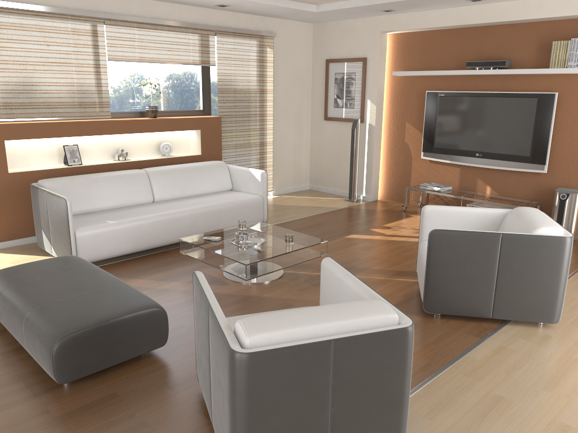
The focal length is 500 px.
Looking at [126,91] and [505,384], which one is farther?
[126,91]

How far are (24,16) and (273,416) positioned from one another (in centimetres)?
466

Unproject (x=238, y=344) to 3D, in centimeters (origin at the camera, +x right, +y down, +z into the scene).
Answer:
(-18, 46, 182)

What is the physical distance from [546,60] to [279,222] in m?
3.48

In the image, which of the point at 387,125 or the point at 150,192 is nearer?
the point at 150,192

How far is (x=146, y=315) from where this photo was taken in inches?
112

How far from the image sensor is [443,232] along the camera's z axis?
10.9ft

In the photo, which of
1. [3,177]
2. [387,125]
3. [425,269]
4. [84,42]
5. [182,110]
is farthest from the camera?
[387,125]

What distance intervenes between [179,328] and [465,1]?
465cm

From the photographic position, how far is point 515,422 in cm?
243

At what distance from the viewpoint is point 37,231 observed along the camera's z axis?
4.75 m

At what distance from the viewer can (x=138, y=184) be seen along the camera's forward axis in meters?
5.20

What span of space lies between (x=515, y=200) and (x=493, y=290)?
9.19 ft

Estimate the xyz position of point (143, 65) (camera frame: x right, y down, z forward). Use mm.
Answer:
(-1744, -1805, 5983)

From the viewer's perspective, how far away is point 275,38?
7012 mm

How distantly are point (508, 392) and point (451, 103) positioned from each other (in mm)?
4392

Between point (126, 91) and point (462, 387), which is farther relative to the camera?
point (126, 91)

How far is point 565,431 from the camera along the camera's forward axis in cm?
236

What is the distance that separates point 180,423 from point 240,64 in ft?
17.1

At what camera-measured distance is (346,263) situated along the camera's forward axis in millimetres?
4633

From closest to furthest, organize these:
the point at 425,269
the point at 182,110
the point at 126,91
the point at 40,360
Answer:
1. the point at 40,360
2. the point at 425,269
3. the point at 126,91
4. the point at 182,110

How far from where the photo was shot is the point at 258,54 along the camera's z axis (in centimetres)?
683

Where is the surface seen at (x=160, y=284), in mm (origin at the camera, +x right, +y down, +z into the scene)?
(-1045, 554, 4074)
